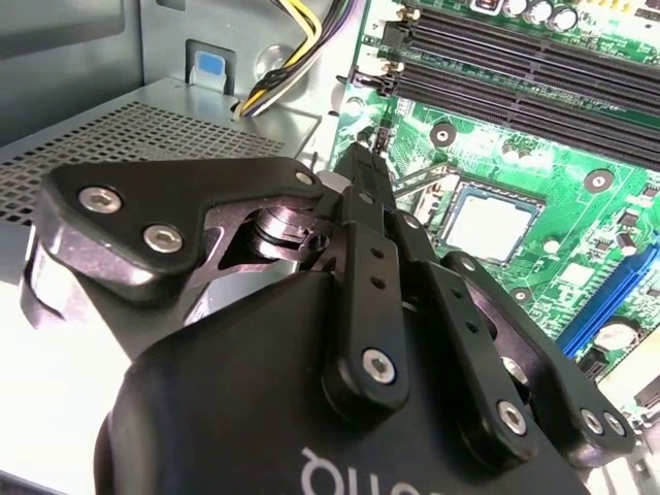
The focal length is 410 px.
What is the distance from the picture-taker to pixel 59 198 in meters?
0.067

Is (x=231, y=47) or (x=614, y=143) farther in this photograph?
(x=231, y=47)

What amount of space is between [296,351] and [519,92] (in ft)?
0.508

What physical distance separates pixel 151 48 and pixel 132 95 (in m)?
0.038

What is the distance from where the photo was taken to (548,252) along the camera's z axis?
213 mm

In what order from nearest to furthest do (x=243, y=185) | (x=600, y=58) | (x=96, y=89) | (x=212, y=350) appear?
(x=212, y=350), (x=243, y=185), (x=600, y=58), (x=96, y=89)

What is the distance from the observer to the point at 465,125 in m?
0.187

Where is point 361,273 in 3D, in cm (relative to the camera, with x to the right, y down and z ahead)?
(0.7, 0.6, 8.8)

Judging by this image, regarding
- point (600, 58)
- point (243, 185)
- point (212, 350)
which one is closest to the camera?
point (212, 350)

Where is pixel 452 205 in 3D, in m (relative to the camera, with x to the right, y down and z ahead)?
(0.063, -0.020, 0.207)

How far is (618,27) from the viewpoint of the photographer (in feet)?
0.503

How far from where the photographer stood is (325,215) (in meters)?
0.122

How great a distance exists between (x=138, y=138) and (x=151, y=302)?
10.6cm

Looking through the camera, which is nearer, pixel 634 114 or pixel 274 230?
pixel 274 230

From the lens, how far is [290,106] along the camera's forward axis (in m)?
0.208

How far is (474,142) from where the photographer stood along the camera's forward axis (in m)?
0.191

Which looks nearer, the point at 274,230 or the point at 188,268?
the point at 188,268

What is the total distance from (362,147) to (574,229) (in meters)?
0.120

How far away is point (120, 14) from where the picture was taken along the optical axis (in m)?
0.187

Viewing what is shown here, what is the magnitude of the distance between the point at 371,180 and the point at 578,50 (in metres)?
0.099

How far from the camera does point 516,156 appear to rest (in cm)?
18.9

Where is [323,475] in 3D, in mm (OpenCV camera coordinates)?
(-1, 31, 55)

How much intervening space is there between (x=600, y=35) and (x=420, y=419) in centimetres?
16.7
